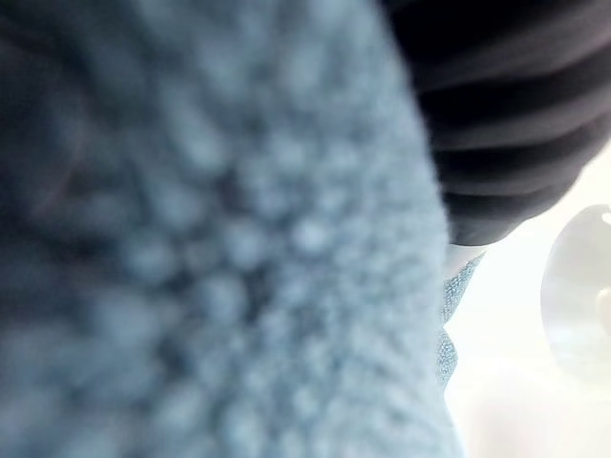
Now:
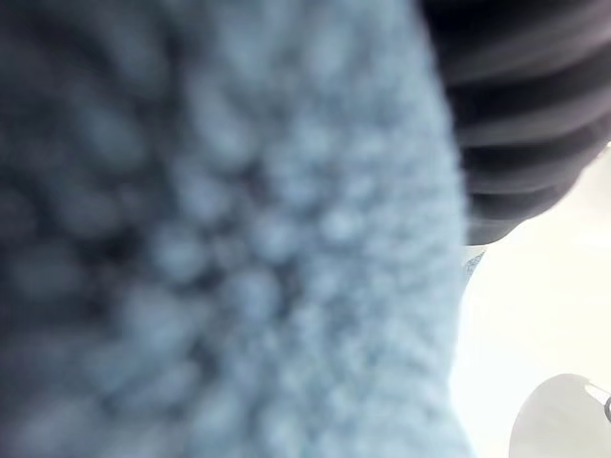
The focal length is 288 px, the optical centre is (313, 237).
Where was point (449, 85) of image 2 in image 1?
on the gripper
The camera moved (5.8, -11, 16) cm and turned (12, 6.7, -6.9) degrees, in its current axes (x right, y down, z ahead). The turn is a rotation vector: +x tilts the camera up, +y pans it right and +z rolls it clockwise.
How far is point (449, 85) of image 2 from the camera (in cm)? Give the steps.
In image 1: it moves with the camera, so can't triangulate
Depth by eye ≈ 6.1 cm
